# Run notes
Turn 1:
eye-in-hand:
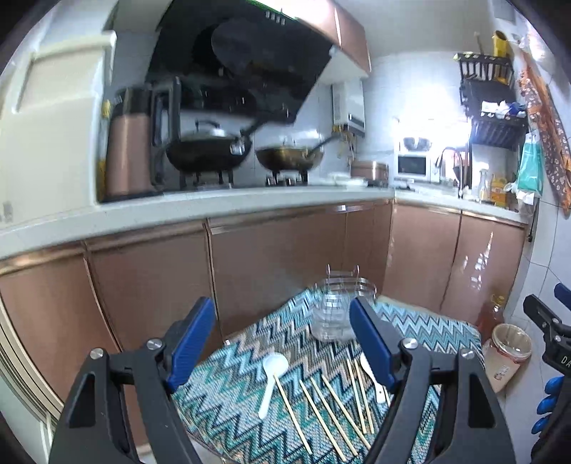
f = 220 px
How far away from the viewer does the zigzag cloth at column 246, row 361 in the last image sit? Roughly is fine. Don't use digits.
forty-two centimetres

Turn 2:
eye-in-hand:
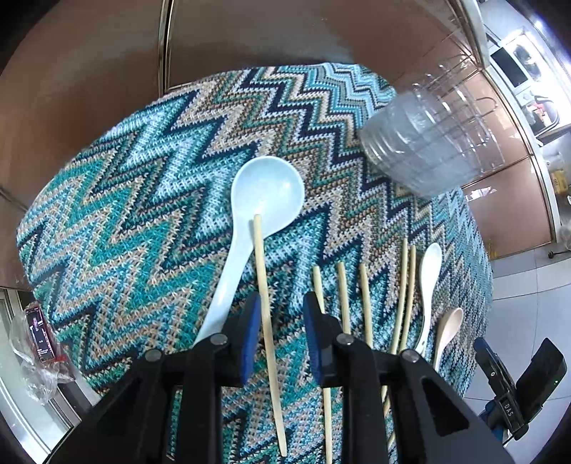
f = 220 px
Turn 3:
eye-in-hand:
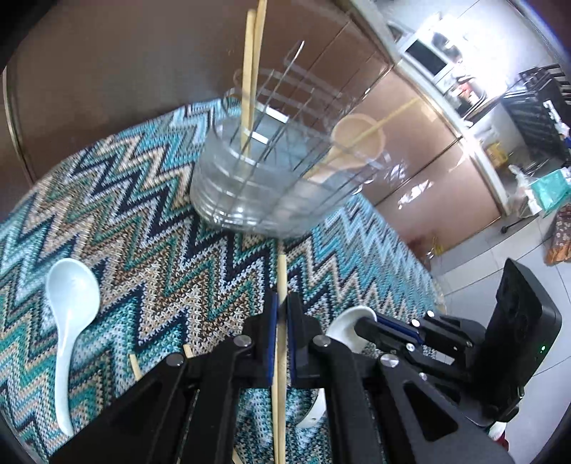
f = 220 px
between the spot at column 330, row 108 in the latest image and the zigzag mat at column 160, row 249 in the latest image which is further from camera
the spot at column 330, row 108 in the latest image

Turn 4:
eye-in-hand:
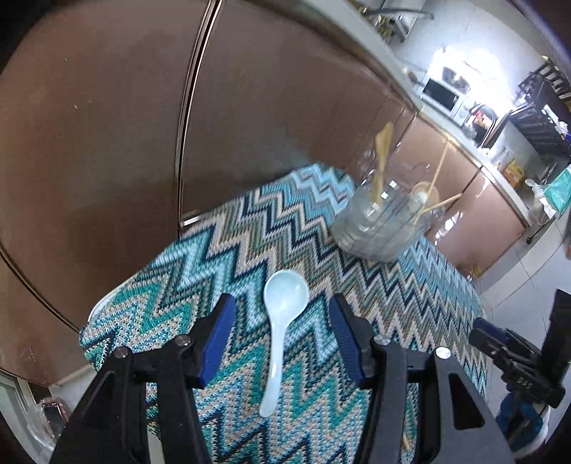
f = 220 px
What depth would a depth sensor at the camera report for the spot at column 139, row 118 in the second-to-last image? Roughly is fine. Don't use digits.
twenty-two centimetres

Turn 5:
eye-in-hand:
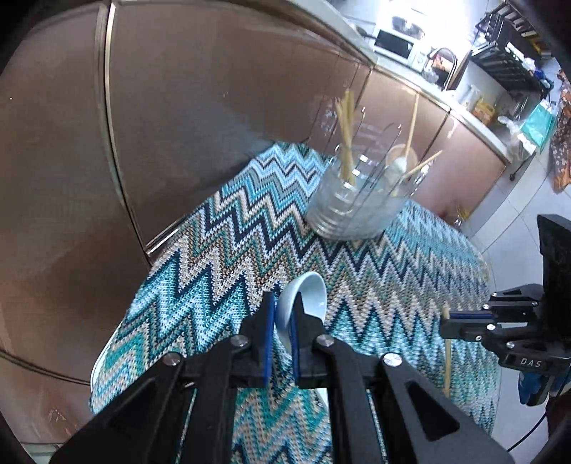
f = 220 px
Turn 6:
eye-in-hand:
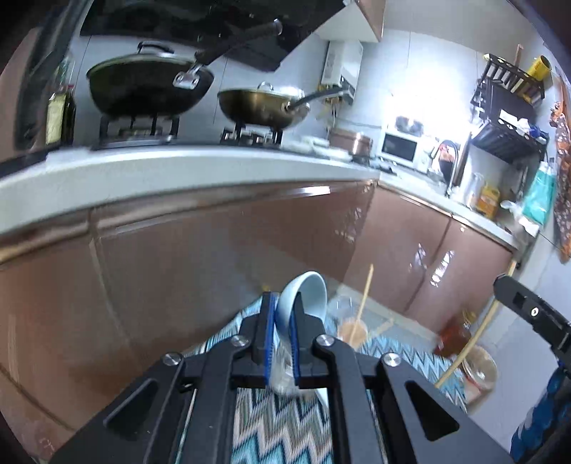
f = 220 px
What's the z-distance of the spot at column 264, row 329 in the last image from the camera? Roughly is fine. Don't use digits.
nine centimetres

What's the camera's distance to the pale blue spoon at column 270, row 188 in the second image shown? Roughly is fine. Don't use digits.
fourteen centimetres

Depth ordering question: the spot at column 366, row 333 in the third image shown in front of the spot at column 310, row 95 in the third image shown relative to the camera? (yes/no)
yes

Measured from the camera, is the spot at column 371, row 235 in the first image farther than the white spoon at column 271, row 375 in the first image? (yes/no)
yes

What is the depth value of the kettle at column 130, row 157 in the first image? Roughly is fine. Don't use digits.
thirty-four centimetres

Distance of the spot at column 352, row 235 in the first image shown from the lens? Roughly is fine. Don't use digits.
ninety centimetres

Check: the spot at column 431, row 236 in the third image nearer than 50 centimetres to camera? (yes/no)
no

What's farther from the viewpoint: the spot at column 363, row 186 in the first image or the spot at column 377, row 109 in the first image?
the spot at column 377, row 109 in the first image

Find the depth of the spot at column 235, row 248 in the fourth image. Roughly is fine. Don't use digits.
twenty-six centimetres

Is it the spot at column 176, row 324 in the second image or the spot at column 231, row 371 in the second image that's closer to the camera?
the spot at column 231, row 371 in the second image

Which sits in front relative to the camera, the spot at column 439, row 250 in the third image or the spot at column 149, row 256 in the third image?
the spot at column 149, row 256 in the third image

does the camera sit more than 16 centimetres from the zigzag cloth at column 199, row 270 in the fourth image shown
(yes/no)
yes

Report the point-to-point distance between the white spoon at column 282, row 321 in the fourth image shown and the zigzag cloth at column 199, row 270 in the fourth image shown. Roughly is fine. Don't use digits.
ten centimetres

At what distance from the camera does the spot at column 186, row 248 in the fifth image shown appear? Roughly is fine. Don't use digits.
twenty-three centimetres

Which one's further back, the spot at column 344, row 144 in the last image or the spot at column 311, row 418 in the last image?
the spot at column 344, row 144 in the last image

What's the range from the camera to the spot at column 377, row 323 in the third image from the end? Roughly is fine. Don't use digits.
twenty-five centimetres

